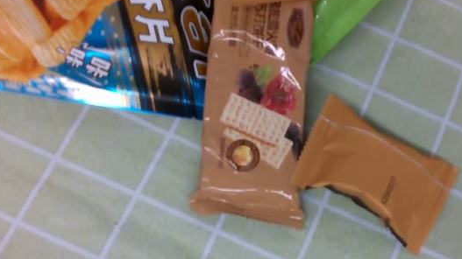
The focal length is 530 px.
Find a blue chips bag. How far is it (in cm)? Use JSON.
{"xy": [125, 50], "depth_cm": 27.4}
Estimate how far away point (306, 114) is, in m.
0.302
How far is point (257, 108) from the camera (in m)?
0.277
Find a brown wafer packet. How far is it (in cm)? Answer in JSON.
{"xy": [256, 128], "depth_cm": 27.7}
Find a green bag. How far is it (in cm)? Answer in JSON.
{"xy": [344, 10], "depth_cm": 28.5}
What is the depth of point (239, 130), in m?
0.276
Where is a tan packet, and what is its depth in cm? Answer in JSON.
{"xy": [380, 172], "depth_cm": 27.6}
